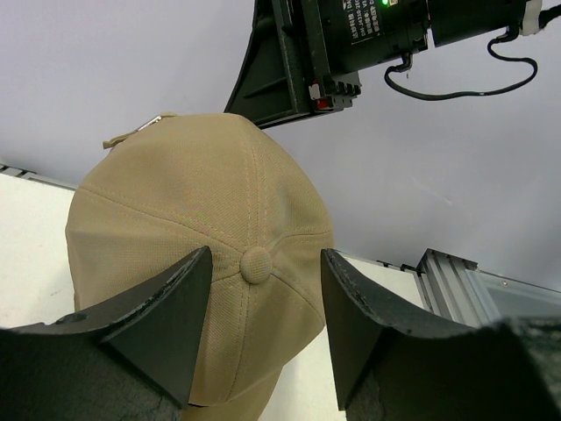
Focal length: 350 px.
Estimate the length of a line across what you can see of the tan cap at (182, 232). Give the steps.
Real size ≈ 15.2 cm
Edge pixels: (106, 157), (302, 349)
Size in pixels = √((302 − 106)² + (349 − 157)²) = 274 px
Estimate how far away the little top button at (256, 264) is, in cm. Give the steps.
Real size ≈ 1.7 cm
Edge pixels: (256, 246), (256, 283)
Size in pixels = 283 − 246 = 37 px
Depth = focal length × real size ÷ size in pixels = 350 × 1.7 ÷ 37 = 16.1 cm
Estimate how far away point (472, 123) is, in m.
0.472
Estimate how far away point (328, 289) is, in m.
0.128
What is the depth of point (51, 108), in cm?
50.7
